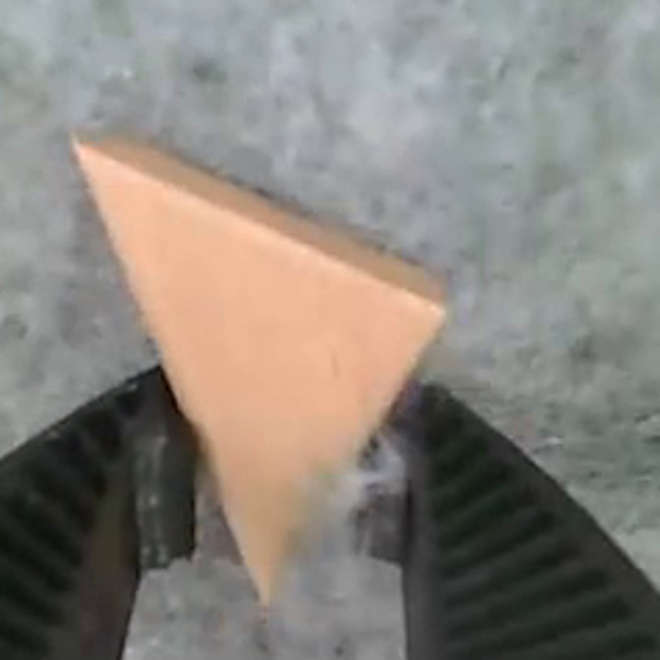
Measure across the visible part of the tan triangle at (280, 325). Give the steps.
Real size ~ 2.5 cm
Endpoints: (167, 373), (421, 267)
Apparent size = sqrt((421 - 167)**2 + (373 - 267)**2) = 275 px
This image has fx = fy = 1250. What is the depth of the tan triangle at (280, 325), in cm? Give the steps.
Distance from the camera = focal length * real size / apparent size = 1250 * 2.5 / 275 = 11.4 cm
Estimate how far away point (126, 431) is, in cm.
11.1
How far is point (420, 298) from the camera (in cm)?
10.8
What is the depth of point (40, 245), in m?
0.114
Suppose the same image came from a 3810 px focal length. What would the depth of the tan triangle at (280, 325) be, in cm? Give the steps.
Distance from the camera = focal length * real size / apparent size = 3810 * 2.5 / 275 = 34.6 cm
